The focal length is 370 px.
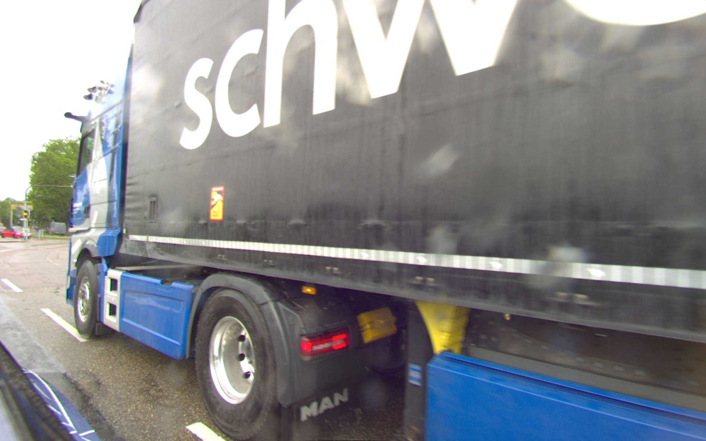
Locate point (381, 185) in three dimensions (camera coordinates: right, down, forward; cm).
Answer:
(17, -16, 182)

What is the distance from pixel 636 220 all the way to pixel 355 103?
130cm

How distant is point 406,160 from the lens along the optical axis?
66.4 inches

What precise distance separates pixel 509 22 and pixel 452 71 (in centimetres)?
26

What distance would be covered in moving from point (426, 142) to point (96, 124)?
578 centimetres

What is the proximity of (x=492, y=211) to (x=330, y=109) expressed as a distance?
1048 millimetres

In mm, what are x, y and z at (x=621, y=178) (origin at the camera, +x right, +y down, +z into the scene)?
(866, -125, 1158)

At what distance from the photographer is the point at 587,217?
124 centimetres

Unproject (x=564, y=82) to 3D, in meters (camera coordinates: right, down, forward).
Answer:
(0.75, -0.46, 1.28)

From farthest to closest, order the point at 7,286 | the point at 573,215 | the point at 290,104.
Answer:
1. the point at 7,286
2. the point at 290,104
3. the point at 573,215

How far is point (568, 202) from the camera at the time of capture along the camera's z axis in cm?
128

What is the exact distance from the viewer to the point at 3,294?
7.31 meters

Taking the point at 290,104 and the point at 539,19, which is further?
the point at 290,104

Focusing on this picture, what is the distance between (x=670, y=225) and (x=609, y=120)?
1.20 ft

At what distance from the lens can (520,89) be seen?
1360mm

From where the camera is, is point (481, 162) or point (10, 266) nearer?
point (481, 162)

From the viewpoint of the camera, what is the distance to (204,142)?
2836 millimetres

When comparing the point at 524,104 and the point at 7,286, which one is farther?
the point at 7,286

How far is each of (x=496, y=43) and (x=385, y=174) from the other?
0.69 meters

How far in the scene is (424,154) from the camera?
1.64 meters

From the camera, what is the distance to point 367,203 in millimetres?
1833

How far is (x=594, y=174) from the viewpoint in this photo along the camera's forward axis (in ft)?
4.03

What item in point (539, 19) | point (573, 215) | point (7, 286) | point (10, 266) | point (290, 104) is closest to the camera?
point (573, 215)
